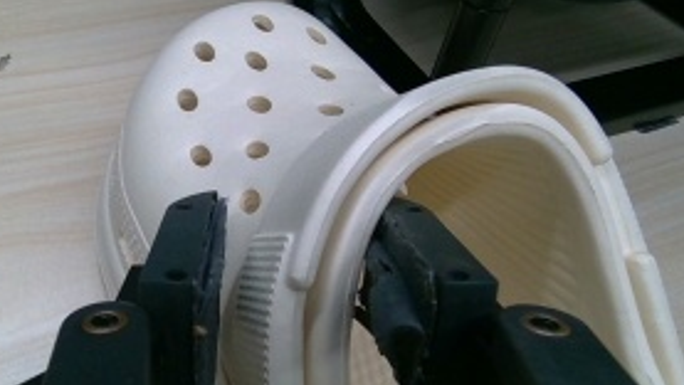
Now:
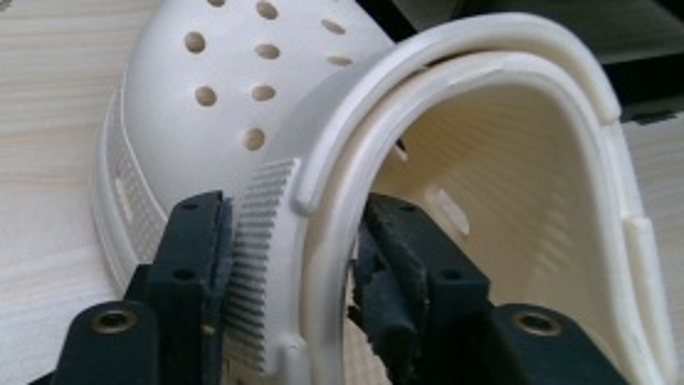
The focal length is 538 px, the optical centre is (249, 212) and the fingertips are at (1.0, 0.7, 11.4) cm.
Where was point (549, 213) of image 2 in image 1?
[551, 252]
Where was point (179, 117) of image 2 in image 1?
[176, 178]
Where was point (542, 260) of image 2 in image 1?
[548, 298]
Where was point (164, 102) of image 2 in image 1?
[160, 163]
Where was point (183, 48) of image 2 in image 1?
[177, 106]
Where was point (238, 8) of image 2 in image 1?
[227, 61]
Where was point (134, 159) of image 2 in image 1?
[135, 221]
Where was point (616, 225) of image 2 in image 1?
[619, 265]
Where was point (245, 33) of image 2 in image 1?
[236, 86]
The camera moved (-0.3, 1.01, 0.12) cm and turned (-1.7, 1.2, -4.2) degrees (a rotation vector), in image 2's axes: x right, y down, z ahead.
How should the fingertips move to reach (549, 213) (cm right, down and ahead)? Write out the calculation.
Same point in image 1: (551, 252)
Lens distortion: small
Without the rotation = (551, 252) rotated by (1.7, -1.2, 4.2) degrees = (533, 257)
Shift in y = 257 - 213 = 44 px
Pixels from centre = 257 - 212 = 45 px
Depth = (focal length * move down - pixels from centre * move ahead) / shift = (538 * 1.01 - 45 * 0.12) / 44 = (543.38 - 5.4) / 44 = 537.98 / 44 = 12.2 cm
Right of the camera = (x - centre x) * depth / focal length = (549 - 249) * 12.2 / 538 = 6.8 cm
Down from the camera = (y - centre y) * depth / focal length = (213 - 212) * 12.2 / 538 = 0.0 cm
From the fingertips = (right, down, depth) - fingertips = (6.8, 0.0, 12.2) - (1.0, 0.7, 11.4) = (5.8, -0.7, 0.8) cm
Between the fingers? no
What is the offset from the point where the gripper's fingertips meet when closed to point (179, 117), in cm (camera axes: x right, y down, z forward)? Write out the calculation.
Same point in image 1: (176, 178)
Lens distortion: small
Without the rotation = (176, 178) rotated by (1.7, -1.2, 4.2) degrees = (168, 156)
Shift in y = 156 - 117 = 39 px
Pixels from centre = 156 - 212 = -56 px
Depth = (focal length * move down - pixels from centre * move ahead) / shift = (538 * 1.01 - (-56) * 0.12) / 39 = (543.38 - (-6.72)) / 39 = 550.1 / 39 = 14.1 cm
Right of the camera = (x - centre x) * depth / focal length = (179 - 249) * 14.1 / 538 = -1.8 cm
Down from the camera = (y - centre y) * depth / focal length = (117 - 212) * 14.1 / 538 = -2.5 cm
From the fingertips = (right, down, depth) - fingertips = (-1.8, -2.5, 14.1) - (1.0, 0.7, 11.4) = (-2.8, -3.2, 2.7) cm
Between the fingers? no
